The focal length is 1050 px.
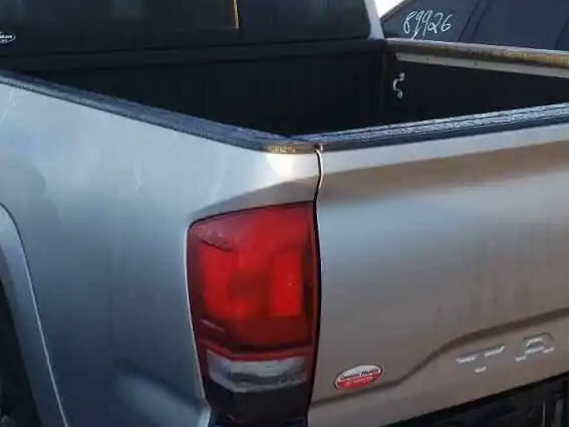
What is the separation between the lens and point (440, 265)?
7.46 ft

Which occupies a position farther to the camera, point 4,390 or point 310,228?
point 4,390

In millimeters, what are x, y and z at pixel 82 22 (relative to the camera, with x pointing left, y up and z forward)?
(735, 695, 3884)

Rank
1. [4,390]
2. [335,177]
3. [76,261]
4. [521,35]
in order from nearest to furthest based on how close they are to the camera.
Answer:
1. [335,177]
2. [76,261]
3. [4,390]
4. [521,35]

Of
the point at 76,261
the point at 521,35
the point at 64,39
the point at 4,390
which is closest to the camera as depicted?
the point at 76,261

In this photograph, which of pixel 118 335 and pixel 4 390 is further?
pixel 4 390

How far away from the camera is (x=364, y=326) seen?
2.21 meters

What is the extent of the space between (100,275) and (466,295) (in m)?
0.86

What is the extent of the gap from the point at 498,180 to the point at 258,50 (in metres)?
2.07

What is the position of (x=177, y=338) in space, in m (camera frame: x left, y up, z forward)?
(0.23, -0.27, 2.26)

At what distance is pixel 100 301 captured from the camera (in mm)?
2506

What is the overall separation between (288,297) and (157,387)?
0.44m

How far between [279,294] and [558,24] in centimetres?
496

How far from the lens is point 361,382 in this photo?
226 cm

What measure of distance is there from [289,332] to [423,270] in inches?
13.1

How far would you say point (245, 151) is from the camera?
6.98 feet

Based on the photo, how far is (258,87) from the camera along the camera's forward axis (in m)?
4.27

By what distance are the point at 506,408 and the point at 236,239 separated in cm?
93

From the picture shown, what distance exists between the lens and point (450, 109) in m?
4.17

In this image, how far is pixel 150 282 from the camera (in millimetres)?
2324

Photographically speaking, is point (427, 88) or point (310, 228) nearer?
point (310, 228)

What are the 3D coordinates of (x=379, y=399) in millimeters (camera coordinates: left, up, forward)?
(-211, -411, 2317)

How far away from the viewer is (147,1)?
401cm
